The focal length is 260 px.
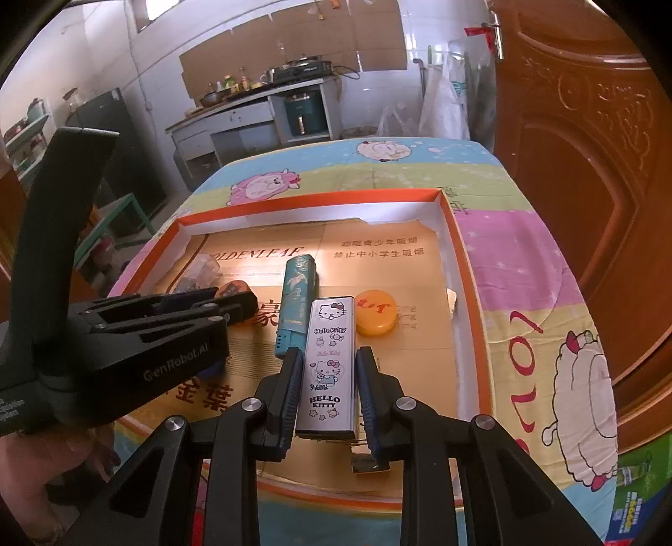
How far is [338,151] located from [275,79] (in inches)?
49.40

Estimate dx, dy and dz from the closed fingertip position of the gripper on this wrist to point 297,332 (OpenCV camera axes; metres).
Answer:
(-0.021, -0.009, 0.027)

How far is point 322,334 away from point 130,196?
1.62 meters

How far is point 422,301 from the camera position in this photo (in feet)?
0.55

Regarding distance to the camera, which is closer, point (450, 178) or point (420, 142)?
point (450, 178)

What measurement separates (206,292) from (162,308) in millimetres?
38

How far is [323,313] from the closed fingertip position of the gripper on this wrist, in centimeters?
2.4

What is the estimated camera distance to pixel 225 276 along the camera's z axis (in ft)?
0.73

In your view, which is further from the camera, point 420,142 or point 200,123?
point 200,123

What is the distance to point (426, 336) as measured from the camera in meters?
0.15

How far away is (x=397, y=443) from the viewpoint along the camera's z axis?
0.207 feet

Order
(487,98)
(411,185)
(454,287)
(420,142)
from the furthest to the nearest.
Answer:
1. (487,98)
2. (420,142)
3. (411,185)
4. (454,287)

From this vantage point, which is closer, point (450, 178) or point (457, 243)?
point (457, 243)

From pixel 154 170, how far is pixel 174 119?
2.071ft

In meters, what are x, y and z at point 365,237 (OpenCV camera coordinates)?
(0.029, -0.043, 0.220)

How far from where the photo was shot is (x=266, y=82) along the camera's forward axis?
56.36 inches

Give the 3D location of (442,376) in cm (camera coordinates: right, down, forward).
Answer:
(6.4, 5.1, 13.3)

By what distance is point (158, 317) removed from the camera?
0.330 feet

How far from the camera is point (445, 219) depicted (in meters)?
0.19

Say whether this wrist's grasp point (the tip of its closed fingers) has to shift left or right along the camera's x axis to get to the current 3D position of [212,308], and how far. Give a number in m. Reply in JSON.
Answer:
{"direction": "left", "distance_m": 0.063}

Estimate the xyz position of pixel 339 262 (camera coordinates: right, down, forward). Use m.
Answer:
(0.006, -0.020, 0.206)

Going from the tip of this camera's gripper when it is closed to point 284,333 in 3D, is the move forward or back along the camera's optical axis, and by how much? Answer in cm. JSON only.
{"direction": "forward", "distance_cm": 2.8}

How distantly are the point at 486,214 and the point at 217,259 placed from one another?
0.28m

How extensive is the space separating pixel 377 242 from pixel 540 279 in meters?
0.15

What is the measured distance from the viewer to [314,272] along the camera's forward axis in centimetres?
19.0

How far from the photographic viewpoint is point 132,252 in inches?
60.10

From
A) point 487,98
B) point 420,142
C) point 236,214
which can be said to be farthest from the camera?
point 487,98
